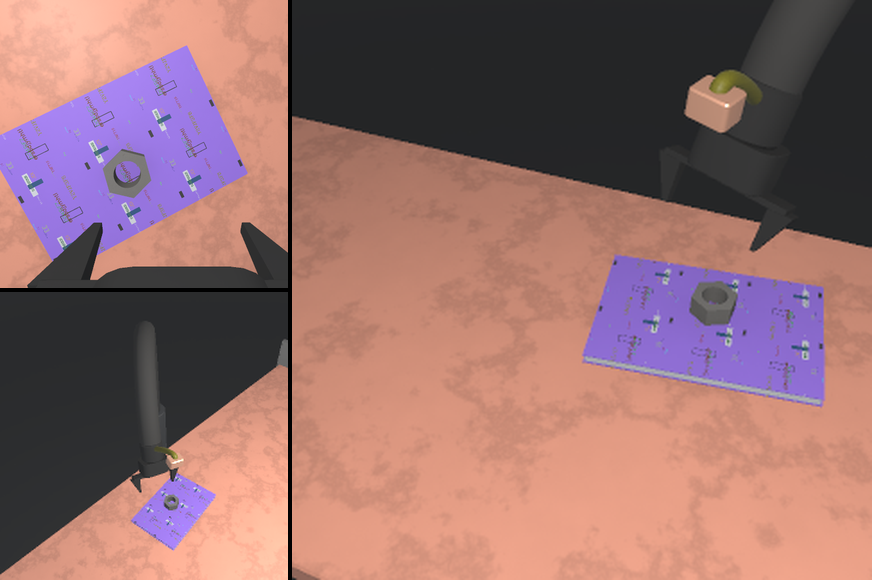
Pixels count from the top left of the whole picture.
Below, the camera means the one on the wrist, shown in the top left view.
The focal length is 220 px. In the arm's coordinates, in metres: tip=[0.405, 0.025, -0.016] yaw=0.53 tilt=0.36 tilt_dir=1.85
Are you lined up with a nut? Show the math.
Nut: pixel (121, 185)
Going straight down, the gripper lands at: (159, 194)
Error right in the picture ≈ -0.037 m
Error up in the picture ≈ 0.015 m
Picture right, in the arm's axes = (cos(yaw), sin(yaw)) = (cos(0.53), sin(0.53)) = (0.863, 0.506)
Picture up, in the arm's axes = (-sin(yaw), cos(yaw)) = (-0.506, 0.863)
Move = error right · picture right + error up · picture up = -0.037 · (0.863, 0.506) + 0.015 · (-0.506, 0.863) = (-0.040, -0.006) m
Goal = tip + move = (0.405, 0.025) + (-0.040, -0.006) = (0.365, 0.019) m
Length of the move = √((-0.040)² + (-0.006)²) = 0.040 m
Lined up (within 0.02 m)? 0.040 ≥ 0.02, so no
